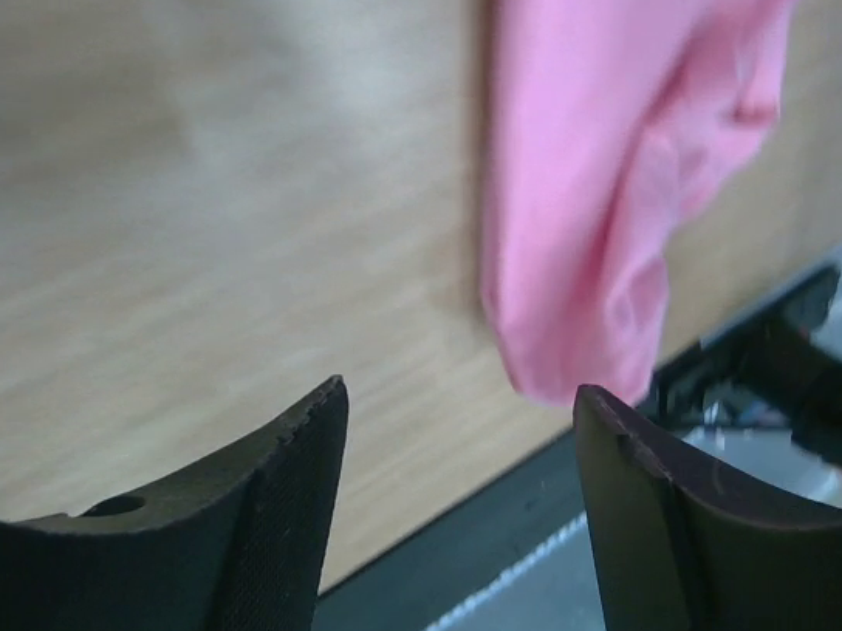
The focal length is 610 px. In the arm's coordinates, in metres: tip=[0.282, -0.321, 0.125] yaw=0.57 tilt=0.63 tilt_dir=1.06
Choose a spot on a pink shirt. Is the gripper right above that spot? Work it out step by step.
Pink shirt: pixel (640, 45)
Spot straight below the gripper: (303, 219)
Offset right in the image ≈ 0.149 m
Offset up in the image ≈ 0.049 m
Image right, in the arm's axes = (cos(yaw), sin(yaw)) = (cos(0.57), sin(0.57)) = (0.842, 0.540)
Image up, in the arm's axes = (-sin(yaw), cos(yaw)) = (-0.540, 0.842)
Move = offset right × image right + offset up × image up = 0.149 × (0.842, 0.540) + 0.049 × (-0.540, 0.842) = (0.099, 0.122) m
Target = tip + move = (0.282, -0.321) + (0.099, 0.122) = (0.381, -0.199) m
Distance to move = √(0.099² + 0.122²) = 0.157 m
Lined up (within 0.02 m)? 0.157 ≥ 0.02, so no
